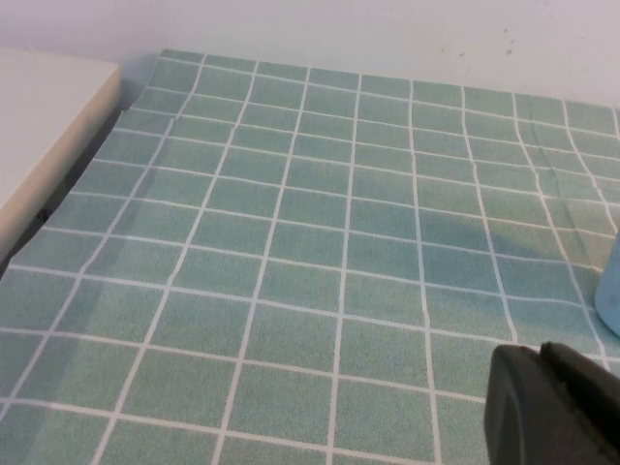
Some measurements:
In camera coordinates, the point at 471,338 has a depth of 36.3 cm.
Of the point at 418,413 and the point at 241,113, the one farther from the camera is the point at 241,113.
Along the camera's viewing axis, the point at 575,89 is 62.8 cm out.
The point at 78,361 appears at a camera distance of 31.5 cm.
